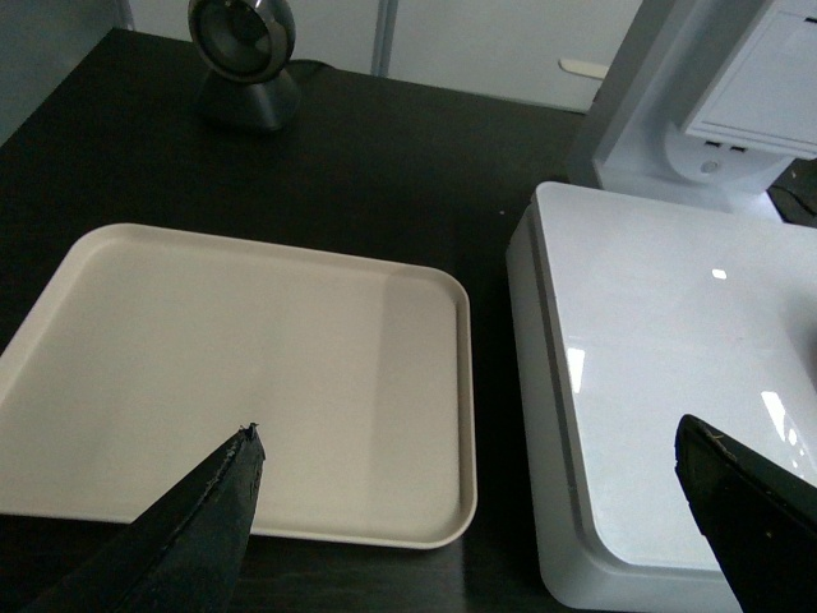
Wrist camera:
### Say how far the tool tip is from the beige tray located at 166,339. (in millimetres) Roughly is fine. Return JSON.
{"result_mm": 315}

